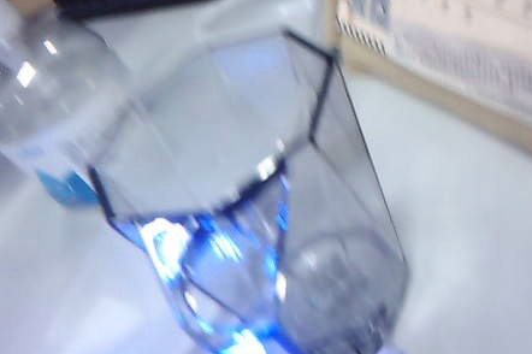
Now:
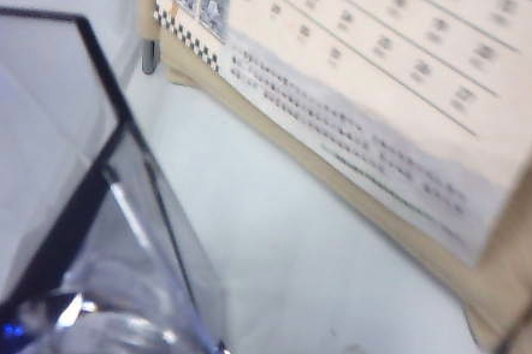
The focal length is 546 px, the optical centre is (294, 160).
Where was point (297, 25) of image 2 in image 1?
[440, 3]
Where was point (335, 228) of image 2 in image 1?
[485, 153]
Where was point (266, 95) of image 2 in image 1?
[422, 62]
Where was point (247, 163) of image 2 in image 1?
[413, 120]
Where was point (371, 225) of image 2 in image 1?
[514, 148]
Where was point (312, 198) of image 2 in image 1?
[465, 136]
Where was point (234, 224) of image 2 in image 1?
[406, 160]
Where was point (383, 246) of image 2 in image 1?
[524, 160]
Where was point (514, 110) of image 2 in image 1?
out of view
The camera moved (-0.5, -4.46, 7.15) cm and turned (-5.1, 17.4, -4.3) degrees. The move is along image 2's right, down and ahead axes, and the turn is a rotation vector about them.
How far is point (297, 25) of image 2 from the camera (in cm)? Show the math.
Match in image 1: (440, 3)
Lens distortion: small
Without the rotation = (440, 3) rotated by (5.1, -17.4, 4.3) degrees = (286, -39)
Shift in y = -39 - 25 = -64 px
Pixels from centre = -39 - 160 = -199 px
Depth = (focal length · move down - pixels from centre · move ahead) / shift = (546 · (-4.46) - (-199) · 7.15) / (-64) = (-2435.16 - (-1422.85)) / (-64) = -1012.31 / (-64) = 15.8 cm
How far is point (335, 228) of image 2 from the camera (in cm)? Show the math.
Match in image 1: (485, 153)
Lens distortion: small
Without the rotation = (485, 153) rotated by (5.1, -17.4, 4.3) degrees = (314, 113)
Shift in y = 113 - 228 = -115 px
Pixels from centre = 113 - 160 = -47 px
Depth = (focal length · move down - pixels from centre · move ahead) / shift = (546 · (-4.46) - (-47) · 7.15) / (-115) = (-2435.16 - (-336.05)) / (-115) = -2099.11 / (-115) = 18.3 cm
